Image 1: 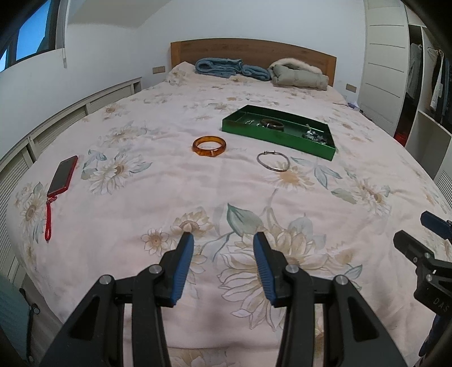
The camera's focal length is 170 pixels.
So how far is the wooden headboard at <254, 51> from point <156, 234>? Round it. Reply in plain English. 77 inches or so.
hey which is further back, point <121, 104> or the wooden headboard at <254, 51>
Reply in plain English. I'd go with the wooden headboard at <254, 51>.
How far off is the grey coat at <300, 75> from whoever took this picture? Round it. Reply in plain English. Maybe 45 inches.
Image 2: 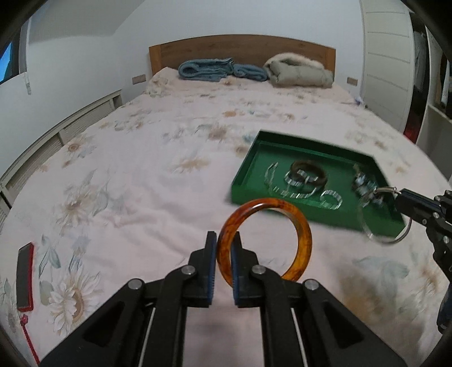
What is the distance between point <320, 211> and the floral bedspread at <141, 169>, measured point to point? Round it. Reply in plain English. Roughly 14 inches in a straight line.
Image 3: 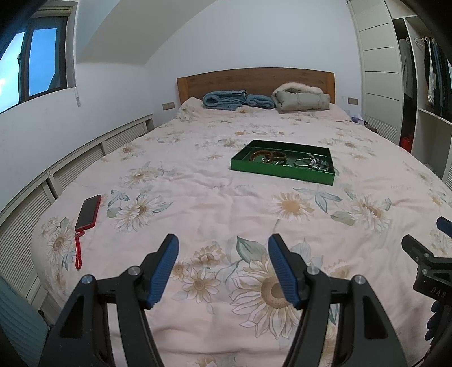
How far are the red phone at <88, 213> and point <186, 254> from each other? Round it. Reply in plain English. ~15 inches
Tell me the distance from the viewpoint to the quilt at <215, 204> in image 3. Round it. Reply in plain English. About 15 inches from the camera.
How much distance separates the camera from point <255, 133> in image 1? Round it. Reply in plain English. 16 inches.
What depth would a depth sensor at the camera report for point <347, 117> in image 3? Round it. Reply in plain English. I'd estimate 47 inches.
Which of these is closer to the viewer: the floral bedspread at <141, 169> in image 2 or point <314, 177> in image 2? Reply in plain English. Point <314, 177> in image 2 is closer to the camera.
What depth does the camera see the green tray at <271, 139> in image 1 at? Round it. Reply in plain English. Around 16 inches.
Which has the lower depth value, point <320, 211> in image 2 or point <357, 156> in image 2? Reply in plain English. Point <320, 211> in image 2, I think.
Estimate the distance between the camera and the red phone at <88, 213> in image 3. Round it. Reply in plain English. Estimated at 16 inches.
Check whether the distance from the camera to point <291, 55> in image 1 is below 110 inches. yes
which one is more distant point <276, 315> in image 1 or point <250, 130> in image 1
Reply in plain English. Point <250, 130> in image 1 lies farther out.
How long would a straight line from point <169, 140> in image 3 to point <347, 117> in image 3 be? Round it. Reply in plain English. About 60 inches.
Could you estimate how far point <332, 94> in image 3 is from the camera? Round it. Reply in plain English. About 60 inches from the camera.
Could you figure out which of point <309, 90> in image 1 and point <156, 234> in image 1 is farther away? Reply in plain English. I think point <309, 90> in image 1.
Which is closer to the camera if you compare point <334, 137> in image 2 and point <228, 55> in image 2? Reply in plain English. I'd say point <334, 137> in image 2.
